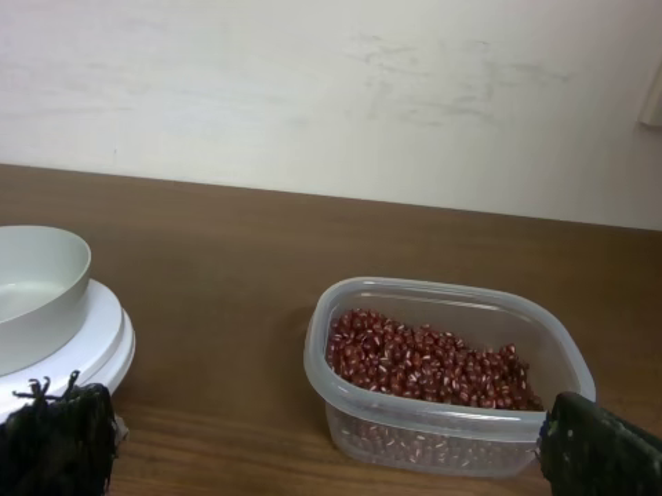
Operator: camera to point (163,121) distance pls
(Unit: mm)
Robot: Around 599 mm.
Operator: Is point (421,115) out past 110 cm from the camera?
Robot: No
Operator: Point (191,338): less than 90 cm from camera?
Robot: Yes
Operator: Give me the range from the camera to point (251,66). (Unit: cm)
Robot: Its depth is about 55 cm.
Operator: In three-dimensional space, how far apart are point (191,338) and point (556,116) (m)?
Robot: About 0.50 m, straight-line.
